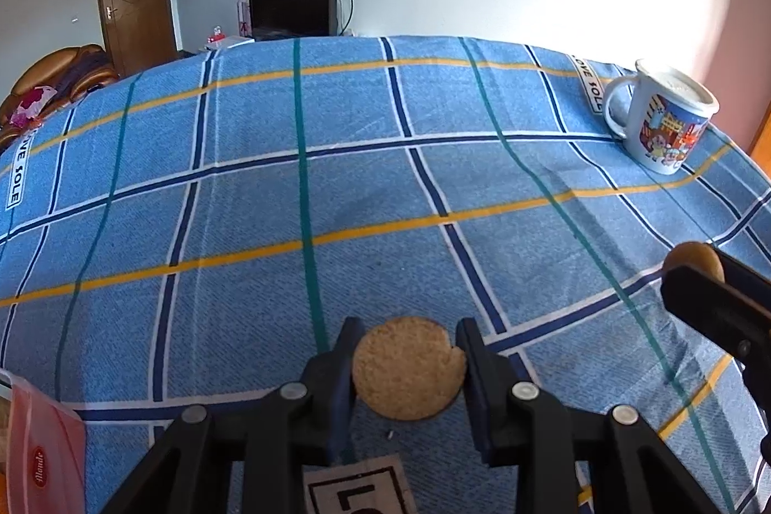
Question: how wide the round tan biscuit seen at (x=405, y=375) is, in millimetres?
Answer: 33 mm

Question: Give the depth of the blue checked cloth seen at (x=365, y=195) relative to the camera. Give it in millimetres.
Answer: 200 mm

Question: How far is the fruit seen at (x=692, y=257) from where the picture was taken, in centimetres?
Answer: 8.7 cm

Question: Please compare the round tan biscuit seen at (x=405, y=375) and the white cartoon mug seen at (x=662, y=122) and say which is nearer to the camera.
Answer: The round tan biscuit

